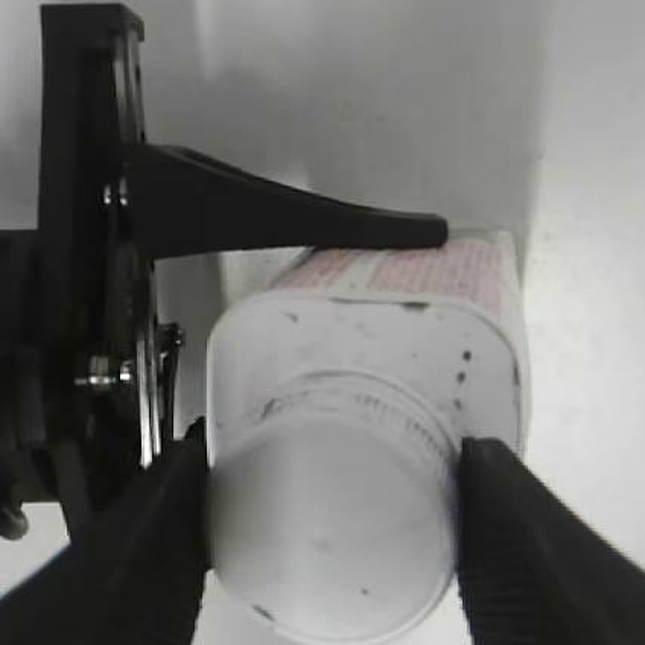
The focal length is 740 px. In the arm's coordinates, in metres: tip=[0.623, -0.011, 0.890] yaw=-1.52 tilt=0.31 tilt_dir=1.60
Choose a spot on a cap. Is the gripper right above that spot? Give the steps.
Cap: pixel (330, 516)
Where the gripper would land: (335, 494)
Error right in the image: about 0.003 m
Error up in the image: about 0.008 m (as if seen from straight overhead; perspective puts the point's pixel below the landing spot)
Image right, in the arm's axes = (cos(yaw), sin(yaw)) = (cos(-1.52), sin(-1.52)) = (0.051, -0.999)
Image up, in the arm's axes = (-sin(yaw), cos(yaw)) = (0.999, 0.051)
Move = error right * image right + error up * image up = 0.003 * (0.051, -0.999) + 0.008 * (0.999, 0.051) = (0.008, -0.003) m
Target = tip + move = (0.623, -0.011) + (0.008, -0.003) = (0.631, -0.014) m
Length of the move = sqrt(0.008^2 + (-0.003)^2) = 0.009 m
Lined up (within 0.02 m)? 0.009 < 0.02, so yes
